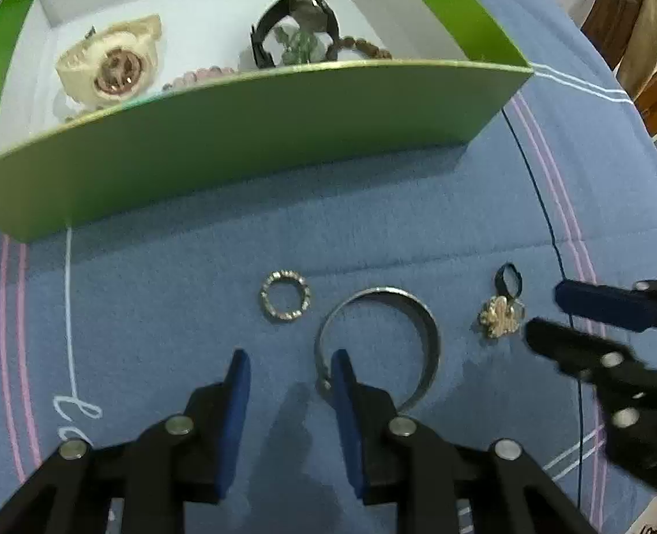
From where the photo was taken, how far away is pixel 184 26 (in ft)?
0.62

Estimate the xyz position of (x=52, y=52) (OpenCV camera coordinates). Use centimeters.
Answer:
(-19.7, -16.2, 16.6)

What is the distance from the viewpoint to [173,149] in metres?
0.12

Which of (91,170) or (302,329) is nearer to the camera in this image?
(91,170)

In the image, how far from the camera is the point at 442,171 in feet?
0.65

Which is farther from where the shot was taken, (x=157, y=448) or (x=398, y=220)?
(x=398, y=220)

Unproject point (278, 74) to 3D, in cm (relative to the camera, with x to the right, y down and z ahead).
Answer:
(-1.5, -6.4, 10.5)

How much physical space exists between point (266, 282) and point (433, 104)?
0.381ft

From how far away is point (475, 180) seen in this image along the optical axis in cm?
20.3

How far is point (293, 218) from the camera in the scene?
0.17 meters

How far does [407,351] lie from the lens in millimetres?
167

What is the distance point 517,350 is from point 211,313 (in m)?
0.17

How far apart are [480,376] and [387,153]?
0.434 feet

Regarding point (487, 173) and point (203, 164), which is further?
point (487, 173)

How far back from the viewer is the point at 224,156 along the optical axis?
143 millimetres

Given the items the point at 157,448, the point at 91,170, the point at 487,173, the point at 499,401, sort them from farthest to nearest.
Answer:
the point at 487,173
the point at 499,401
the point at 91,170
the point at 157,448

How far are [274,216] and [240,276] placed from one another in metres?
0.03

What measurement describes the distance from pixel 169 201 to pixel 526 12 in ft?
1.53

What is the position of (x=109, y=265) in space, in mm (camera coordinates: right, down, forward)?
(-104, -1, 146)

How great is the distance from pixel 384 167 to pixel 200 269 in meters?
0.11

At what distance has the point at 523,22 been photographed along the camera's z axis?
0.963 ft

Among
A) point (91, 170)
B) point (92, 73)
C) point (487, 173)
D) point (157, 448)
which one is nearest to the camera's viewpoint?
point (157, 448)

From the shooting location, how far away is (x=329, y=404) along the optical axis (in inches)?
6.00
